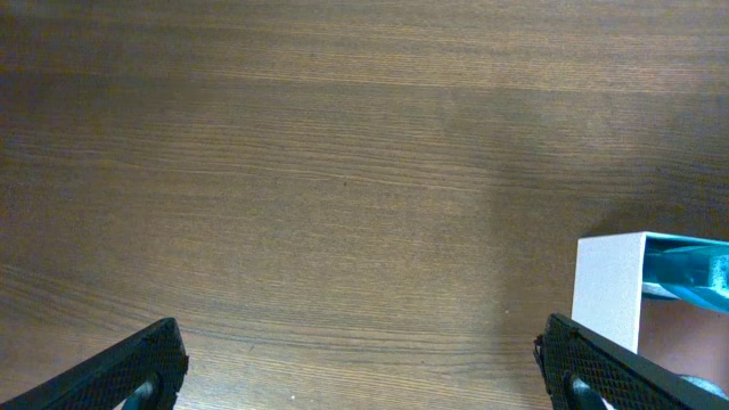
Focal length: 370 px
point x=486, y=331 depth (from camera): 33.3cm.
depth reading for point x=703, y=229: 32.7cm.
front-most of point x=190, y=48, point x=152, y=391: Point x=152, y=391.
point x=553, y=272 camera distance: 33.5cm.
